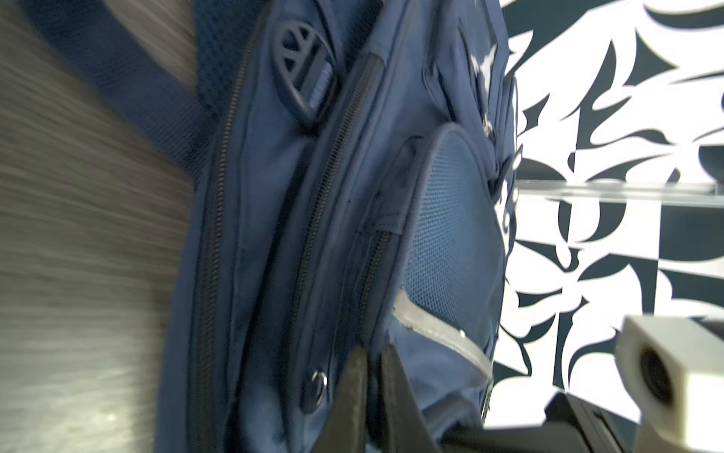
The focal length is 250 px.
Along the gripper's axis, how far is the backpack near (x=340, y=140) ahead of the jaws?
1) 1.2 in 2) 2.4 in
1
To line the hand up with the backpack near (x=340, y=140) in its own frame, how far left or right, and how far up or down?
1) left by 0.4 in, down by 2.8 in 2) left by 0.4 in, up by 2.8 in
2
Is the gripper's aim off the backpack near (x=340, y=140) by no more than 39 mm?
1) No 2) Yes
1
